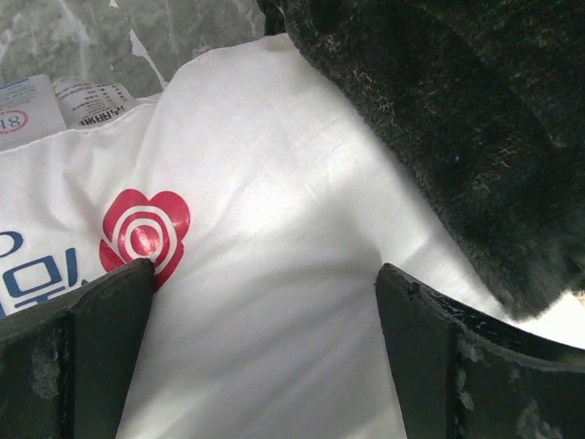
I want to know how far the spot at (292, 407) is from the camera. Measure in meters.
about 0.131 meters
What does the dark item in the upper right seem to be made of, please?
It seems to be made of a soft, furry plush fabric.
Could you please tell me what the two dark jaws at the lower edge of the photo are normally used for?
Gripping and picking up objects
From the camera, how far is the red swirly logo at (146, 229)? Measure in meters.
about 0.144 meters
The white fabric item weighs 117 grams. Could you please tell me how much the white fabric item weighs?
The white fabric item weighs 117 grams.
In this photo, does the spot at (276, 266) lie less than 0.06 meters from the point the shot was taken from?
no
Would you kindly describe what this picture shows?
A gripper's two dark jaws are over a white fabric item with a red logo and blue lettering, with a dark fuzzy item beside it and a grey surface behind.
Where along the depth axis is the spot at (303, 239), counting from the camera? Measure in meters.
about 0.143 meters
